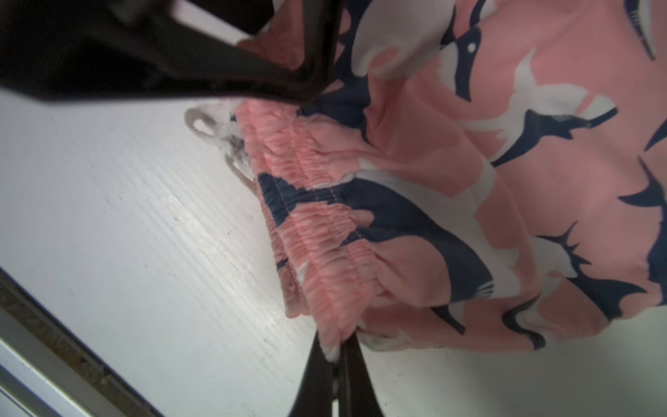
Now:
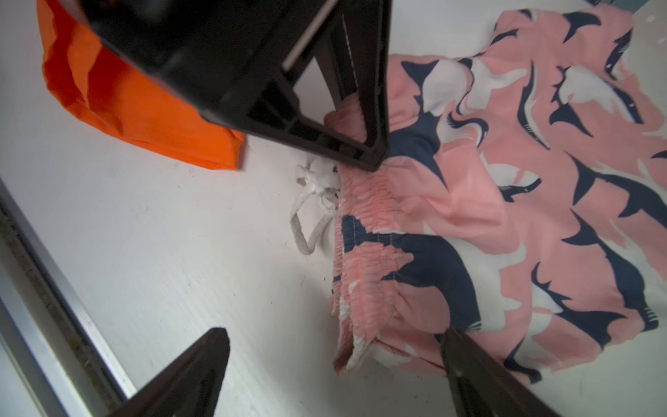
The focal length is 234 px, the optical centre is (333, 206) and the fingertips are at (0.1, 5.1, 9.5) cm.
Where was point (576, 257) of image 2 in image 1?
[624, 219]
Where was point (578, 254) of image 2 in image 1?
[629, 216]
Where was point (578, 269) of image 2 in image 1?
[619, 233]
